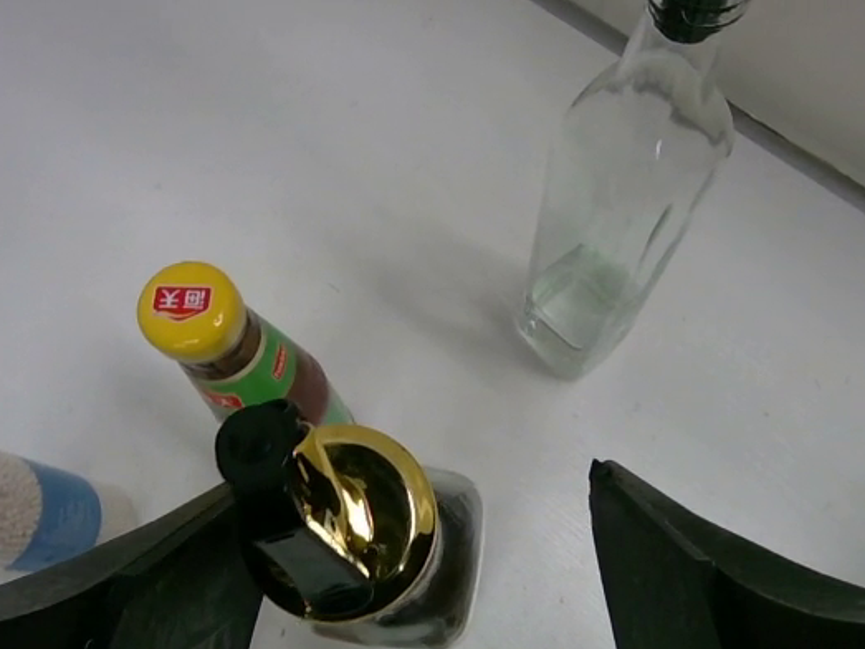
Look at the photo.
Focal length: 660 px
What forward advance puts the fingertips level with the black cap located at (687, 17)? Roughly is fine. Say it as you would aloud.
eleven centimetres
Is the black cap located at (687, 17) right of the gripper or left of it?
right
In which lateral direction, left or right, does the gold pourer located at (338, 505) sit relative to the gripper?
left
